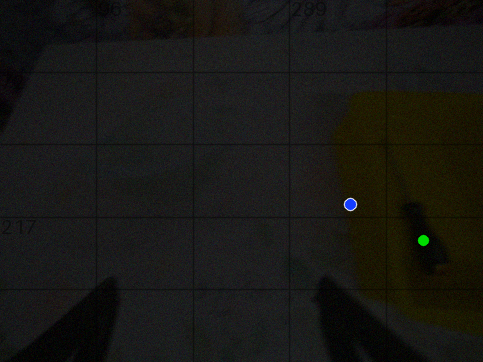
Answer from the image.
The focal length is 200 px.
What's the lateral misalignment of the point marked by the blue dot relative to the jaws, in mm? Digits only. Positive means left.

-180

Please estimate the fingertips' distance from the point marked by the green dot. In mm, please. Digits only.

300

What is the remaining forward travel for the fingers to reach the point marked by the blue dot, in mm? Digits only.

167

